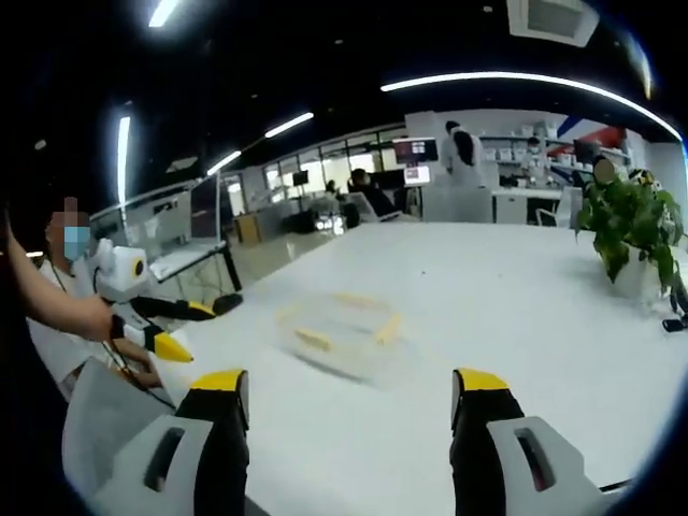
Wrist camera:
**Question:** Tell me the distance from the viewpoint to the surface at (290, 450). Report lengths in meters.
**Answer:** That's 0.195 meters.

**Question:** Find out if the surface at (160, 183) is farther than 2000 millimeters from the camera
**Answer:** yes

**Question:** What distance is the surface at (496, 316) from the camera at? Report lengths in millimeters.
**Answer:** Its depth is about 353 millimeters.

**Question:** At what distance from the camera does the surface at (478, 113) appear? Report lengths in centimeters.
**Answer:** About 383.8 centimeters.

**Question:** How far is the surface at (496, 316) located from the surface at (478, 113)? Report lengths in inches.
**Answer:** Roughly 228.5 inches.

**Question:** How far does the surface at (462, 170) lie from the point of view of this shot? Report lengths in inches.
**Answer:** Roughly 86.3 inches from the viewpoint.

